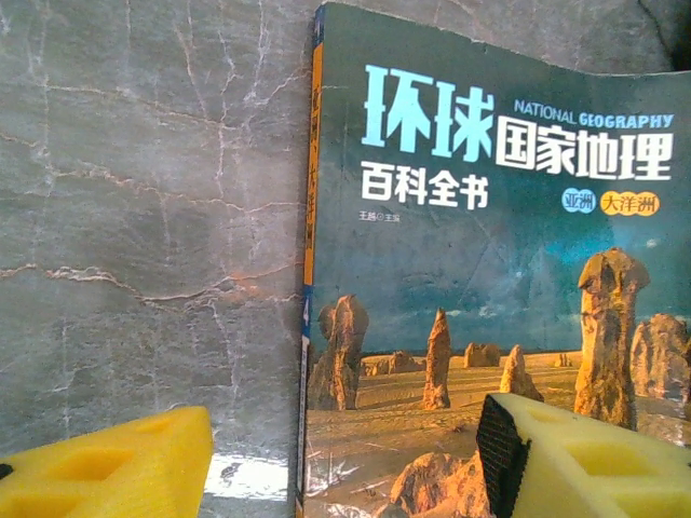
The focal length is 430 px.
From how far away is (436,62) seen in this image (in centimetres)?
14.3

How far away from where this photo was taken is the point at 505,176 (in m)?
0.155

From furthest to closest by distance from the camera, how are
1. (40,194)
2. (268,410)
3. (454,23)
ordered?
(454,23) → (268,410) → (40,194)

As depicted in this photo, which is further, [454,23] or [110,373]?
[454,23]

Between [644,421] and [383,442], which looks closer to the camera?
[383,442]

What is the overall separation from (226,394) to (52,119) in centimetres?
8.9

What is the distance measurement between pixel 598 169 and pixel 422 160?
81 millimetres

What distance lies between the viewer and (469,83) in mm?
148

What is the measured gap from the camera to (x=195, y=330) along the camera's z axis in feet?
0.407

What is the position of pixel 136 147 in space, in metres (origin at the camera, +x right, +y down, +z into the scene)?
(-0.056, -0.031, 0.116)

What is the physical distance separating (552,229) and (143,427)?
0.152 meters

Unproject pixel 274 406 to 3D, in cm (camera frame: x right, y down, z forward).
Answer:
(-2.1, 4.6, 13.4)

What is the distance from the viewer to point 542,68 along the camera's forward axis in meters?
0.161

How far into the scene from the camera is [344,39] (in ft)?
0.429

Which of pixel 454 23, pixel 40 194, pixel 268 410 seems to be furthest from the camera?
pixel 454 23

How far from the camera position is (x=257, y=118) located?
129 mm

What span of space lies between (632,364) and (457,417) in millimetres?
81

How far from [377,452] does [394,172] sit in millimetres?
93

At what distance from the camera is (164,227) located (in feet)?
0.393

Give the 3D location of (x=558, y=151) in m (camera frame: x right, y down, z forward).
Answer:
(0.085, -0.042, 0.164)

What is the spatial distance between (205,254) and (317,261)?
3.3 centimetres

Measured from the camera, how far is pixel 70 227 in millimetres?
111
